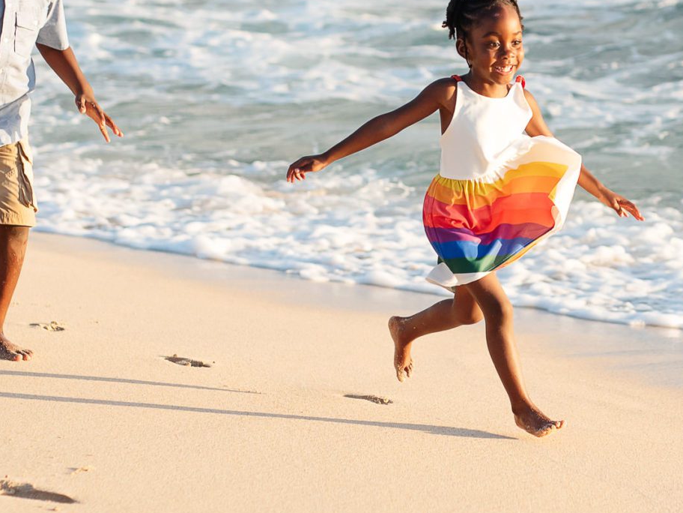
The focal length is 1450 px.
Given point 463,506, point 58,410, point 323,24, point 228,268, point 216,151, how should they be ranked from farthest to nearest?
point 323,24 > point 216,151 > point 228,268 > point 58,410 > point 463,506

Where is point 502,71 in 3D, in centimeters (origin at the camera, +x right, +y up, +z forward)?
(41, 48, 372)

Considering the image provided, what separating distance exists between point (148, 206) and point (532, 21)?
544 cm

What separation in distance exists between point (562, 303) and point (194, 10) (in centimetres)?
731

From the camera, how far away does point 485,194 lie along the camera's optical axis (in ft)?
12.5

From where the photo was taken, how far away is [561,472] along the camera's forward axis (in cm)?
369

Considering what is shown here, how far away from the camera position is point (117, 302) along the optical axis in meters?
5.44

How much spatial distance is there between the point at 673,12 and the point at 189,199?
5.69 m

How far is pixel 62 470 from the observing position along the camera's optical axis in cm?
363

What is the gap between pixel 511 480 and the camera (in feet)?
11.9

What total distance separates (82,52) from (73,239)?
175 inches

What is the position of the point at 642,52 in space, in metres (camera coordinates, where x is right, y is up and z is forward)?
(2.14, 1.46, 10.17)

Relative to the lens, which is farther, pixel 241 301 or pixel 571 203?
pixel 571 203

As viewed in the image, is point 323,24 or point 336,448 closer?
point 336,448

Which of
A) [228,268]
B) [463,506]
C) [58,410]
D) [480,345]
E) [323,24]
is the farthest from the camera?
[323,24]

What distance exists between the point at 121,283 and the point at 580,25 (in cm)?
638

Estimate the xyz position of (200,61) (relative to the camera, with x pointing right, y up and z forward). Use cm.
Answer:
(-95, 134, 1022)

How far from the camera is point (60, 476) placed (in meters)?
3.59

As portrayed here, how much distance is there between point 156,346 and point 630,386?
60.0 inches

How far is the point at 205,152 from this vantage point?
7996 mm

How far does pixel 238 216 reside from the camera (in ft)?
22.4

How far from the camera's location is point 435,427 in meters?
4.04
